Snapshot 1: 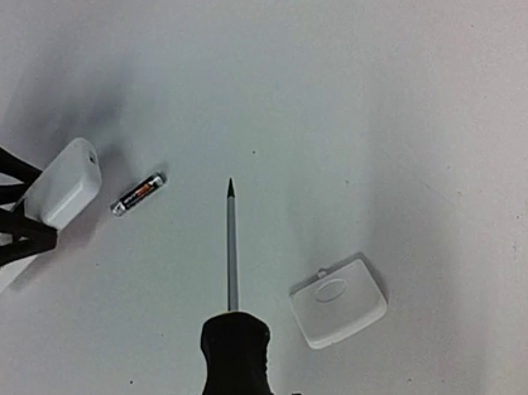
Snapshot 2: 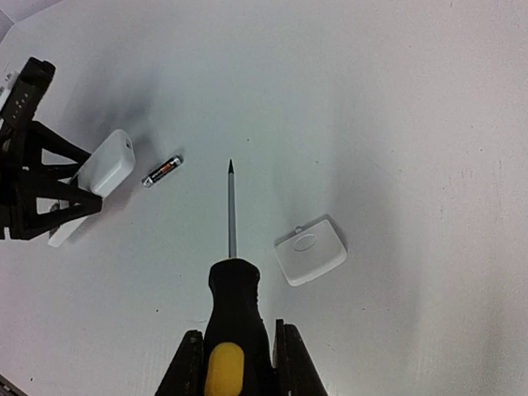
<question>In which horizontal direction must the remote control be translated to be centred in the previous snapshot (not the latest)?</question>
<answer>right</answer>
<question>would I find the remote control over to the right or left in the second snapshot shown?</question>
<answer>left</answer>
